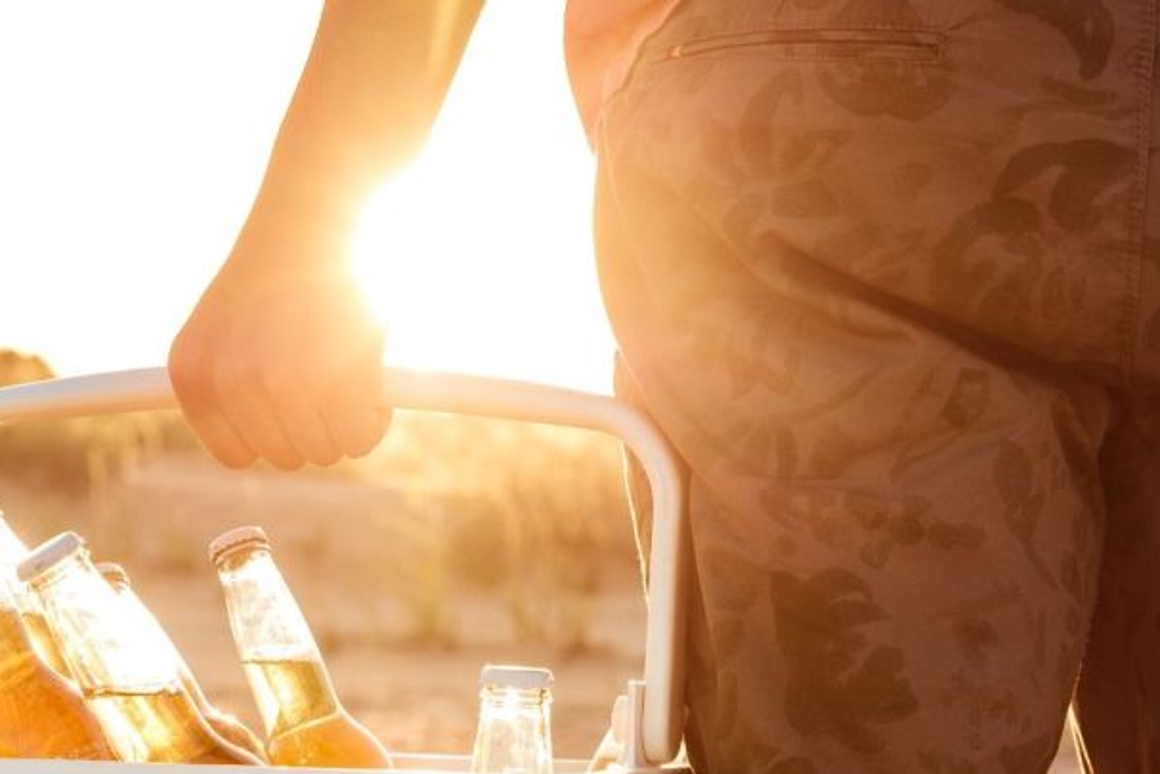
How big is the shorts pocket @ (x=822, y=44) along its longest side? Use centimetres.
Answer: 11.8 cm.
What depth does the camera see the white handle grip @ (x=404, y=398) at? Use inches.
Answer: 46.9 in.
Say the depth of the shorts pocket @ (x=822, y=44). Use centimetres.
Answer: 108.8 cm.
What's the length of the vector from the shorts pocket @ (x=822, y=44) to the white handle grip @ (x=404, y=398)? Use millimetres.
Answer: 258 mm.
